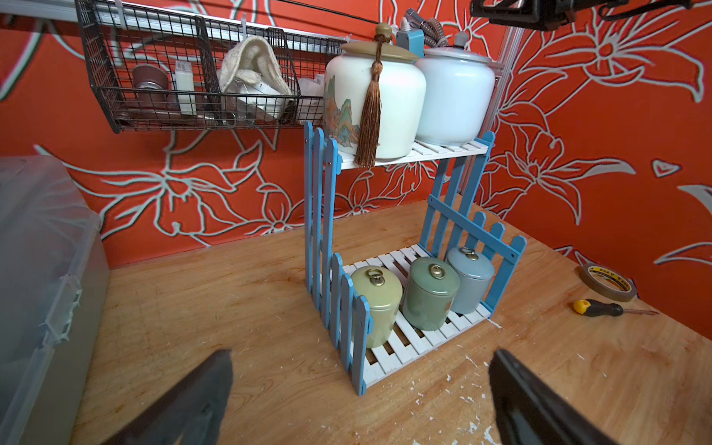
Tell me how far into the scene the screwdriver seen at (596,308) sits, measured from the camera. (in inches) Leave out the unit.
20.3
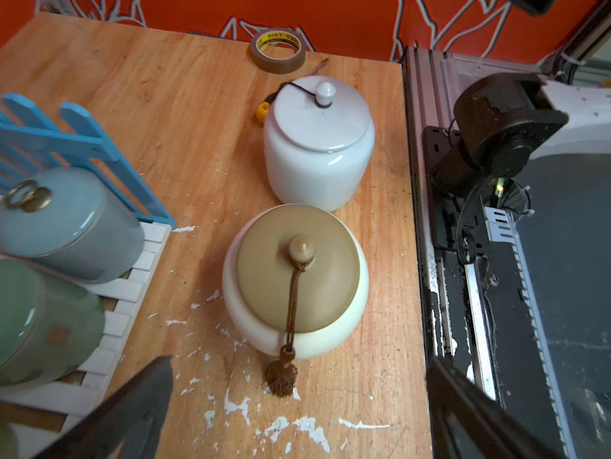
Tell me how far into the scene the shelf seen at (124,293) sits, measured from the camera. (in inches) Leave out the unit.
10.3
